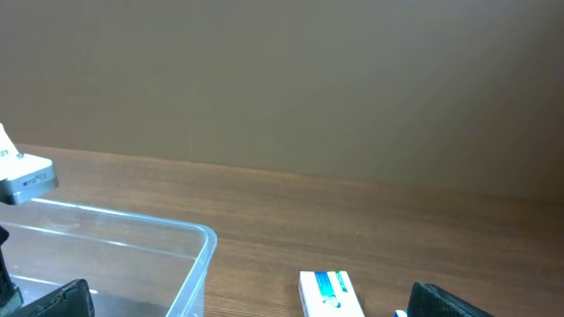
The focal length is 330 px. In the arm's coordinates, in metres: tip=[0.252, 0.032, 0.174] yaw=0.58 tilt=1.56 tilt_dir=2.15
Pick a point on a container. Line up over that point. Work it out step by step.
Container: at (110, 238)
Going straight down, the gripper lands: below the image
Gap right in the image ≈ -0.130 m
Gap up in the image ≈ 0.176 m
Image right, in the arm's axes = (cos(yaw), sin(yaw)) = (cos(0.58), sin(0.58)) = (0.836, 0.548)
Image up, in the arm's axes = (-sin(yaw), cos(yaw)) = (-0.548, 0.836)
Move = gap right × image right + gap up × image up = -0.130 × (0.836, 0.548) + 0.176 × (-0.548, 0.836) = (-0.205, 0.076) m
New position = tip + move = (0.252, 0.032) + (-0.205, 0.076) = (0.047, 0.108) m
Length of the move = √((-0.205)² + 0.076²) = 0.219 m
Lined up to begin with (within 0.02 m)? 0.219 ≥ 0.02, so no
